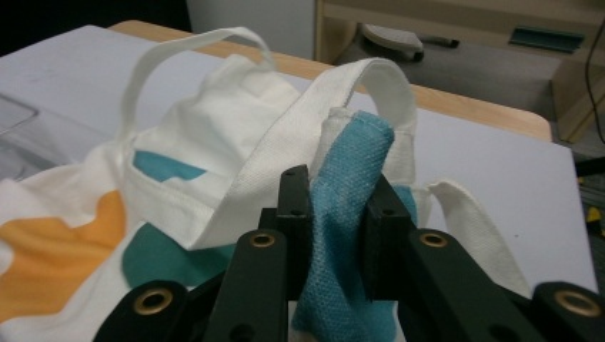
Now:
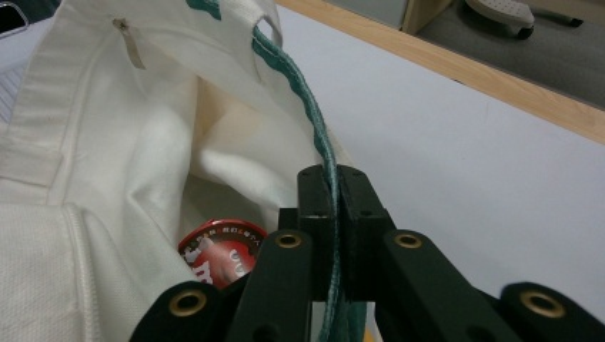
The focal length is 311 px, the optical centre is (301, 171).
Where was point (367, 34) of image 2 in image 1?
[275, 65]
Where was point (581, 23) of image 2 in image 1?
[458, 43]
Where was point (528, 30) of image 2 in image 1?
[420, 54]
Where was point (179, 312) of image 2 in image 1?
on the gripper
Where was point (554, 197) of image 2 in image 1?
[457, 173]
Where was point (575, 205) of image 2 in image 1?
[475, 177]
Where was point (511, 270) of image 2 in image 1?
hidden
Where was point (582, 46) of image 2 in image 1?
[464, 62]
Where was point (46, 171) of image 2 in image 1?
out of view
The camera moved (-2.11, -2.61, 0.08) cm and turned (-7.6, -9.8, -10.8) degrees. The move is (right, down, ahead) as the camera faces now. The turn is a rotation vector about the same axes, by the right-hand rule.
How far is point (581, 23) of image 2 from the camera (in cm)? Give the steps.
Same point in image 1: (458, 43)
Lens distortion: small
With the camera's turn undone = (458, 43) rotated by (7.6, 9.8, 10.8) degrees = (576, 17)
Parallax in y = 17 - 23 = -6 px, too small to triangulate
Depth ≈ 160.4 cm
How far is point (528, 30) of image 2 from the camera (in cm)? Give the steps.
Same point in image 1: (420, 54)
Lens distortion: small
With the camera's turn undone = (420, 54) rotated by (7.6, 9.8, 10.8) degrees = (524, 25)
Parallax in y = 25 - 30 = -5 px, too small to triangulate
Depth ≈ 150.4 cm
